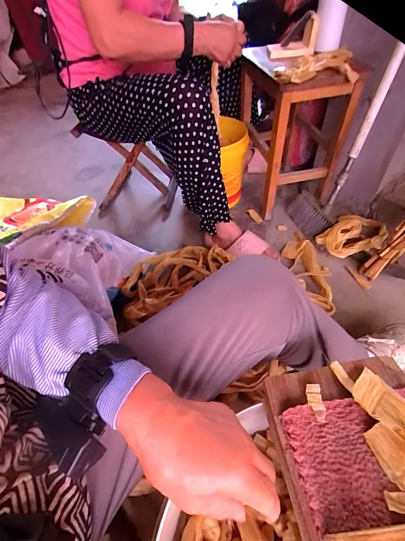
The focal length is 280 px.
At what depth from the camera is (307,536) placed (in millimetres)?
237

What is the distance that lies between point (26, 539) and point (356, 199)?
3.544 feet

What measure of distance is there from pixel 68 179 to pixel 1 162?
526 mm

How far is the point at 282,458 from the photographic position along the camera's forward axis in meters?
0.277

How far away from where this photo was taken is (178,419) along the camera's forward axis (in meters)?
0.225

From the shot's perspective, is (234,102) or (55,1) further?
(234,102)

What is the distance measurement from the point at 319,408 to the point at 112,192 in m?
0.991

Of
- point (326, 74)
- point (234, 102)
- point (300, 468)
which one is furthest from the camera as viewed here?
point (234, 102)

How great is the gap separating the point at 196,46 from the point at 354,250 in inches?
25.85

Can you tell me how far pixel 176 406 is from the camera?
0.231 meters

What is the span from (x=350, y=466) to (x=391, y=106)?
2.792 ft

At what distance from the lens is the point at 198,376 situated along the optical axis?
1.039 feet

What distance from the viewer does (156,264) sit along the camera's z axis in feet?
2.714

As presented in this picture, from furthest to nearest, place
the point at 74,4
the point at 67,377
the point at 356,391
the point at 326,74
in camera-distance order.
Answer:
the point at 326,74 > the point at 74,4 > the point at 356,391 > the point at 67,377

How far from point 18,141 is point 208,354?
5.788 ft

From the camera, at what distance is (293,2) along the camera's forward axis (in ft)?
3.756

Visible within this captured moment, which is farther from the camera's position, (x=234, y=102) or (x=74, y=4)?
(x=234, y=102)

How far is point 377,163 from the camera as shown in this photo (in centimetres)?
86.2

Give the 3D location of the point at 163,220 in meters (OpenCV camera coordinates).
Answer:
(-0.146, -0.187, 1.045)

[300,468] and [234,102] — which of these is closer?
[300,468]

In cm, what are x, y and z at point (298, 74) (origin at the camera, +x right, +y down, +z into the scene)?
(22.5, -45.9, 65.9)

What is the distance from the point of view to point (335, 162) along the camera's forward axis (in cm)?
85.9

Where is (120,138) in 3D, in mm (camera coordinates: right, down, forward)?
(-236, -378, 804)
